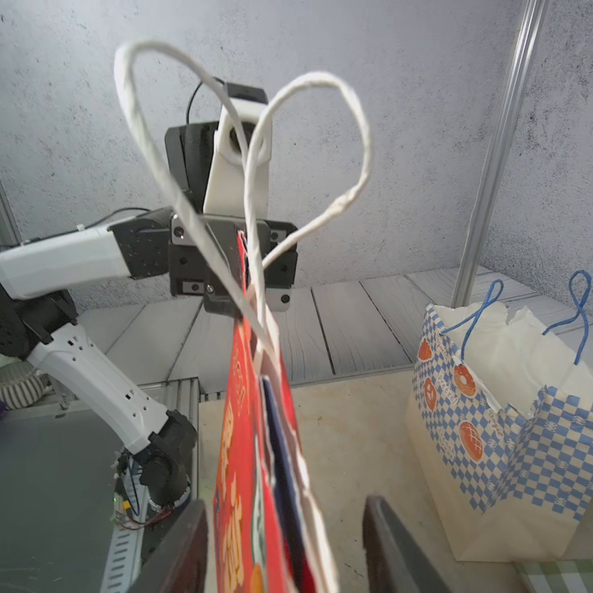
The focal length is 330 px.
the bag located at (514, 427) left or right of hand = Right
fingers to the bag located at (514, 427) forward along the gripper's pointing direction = 22.3 centimetres
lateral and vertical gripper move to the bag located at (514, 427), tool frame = 25.2 centimetres right and 18.5 centimetres down
